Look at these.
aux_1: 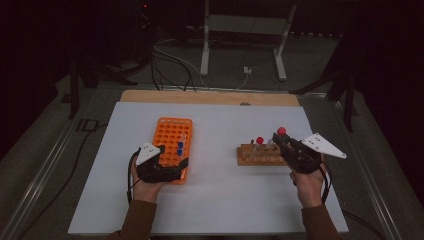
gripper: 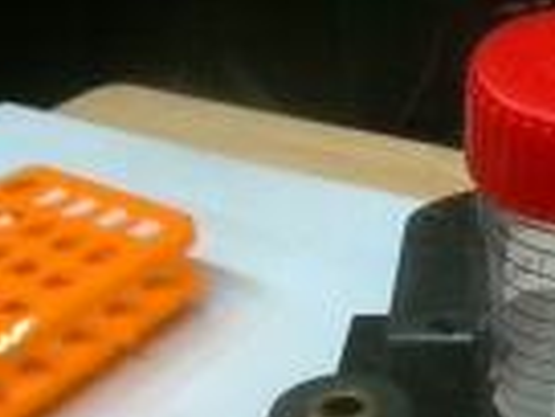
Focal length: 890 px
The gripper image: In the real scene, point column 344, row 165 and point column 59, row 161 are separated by 7.1 in, point to point.
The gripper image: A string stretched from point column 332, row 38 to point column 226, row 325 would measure 51.7 in.
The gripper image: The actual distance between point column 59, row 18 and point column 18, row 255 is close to 48.9 in.
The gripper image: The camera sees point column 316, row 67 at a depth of 67.8 in.
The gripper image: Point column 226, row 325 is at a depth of 16.7 in.
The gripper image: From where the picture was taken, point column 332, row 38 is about 66.0 in away.
